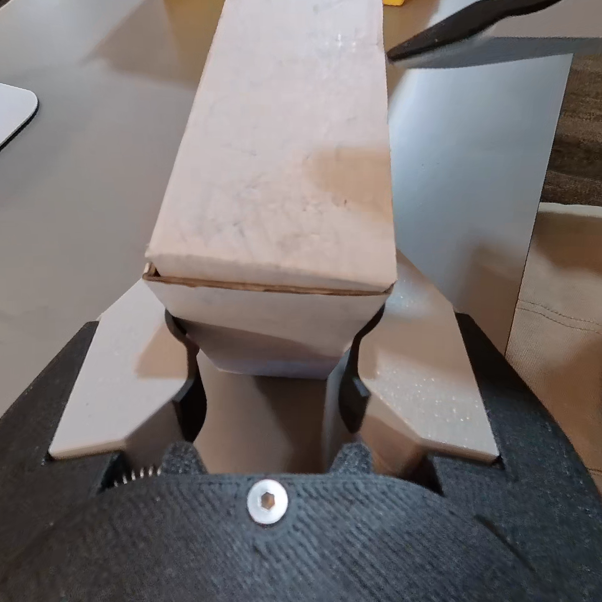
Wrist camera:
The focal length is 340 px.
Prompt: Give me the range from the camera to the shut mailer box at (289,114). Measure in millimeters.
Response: 83 mm or so.

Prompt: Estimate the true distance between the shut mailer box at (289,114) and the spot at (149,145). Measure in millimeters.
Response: I get 201 mm.

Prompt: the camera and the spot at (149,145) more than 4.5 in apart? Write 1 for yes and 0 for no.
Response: 1

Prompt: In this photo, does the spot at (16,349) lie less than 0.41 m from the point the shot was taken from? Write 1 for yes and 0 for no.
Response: 1

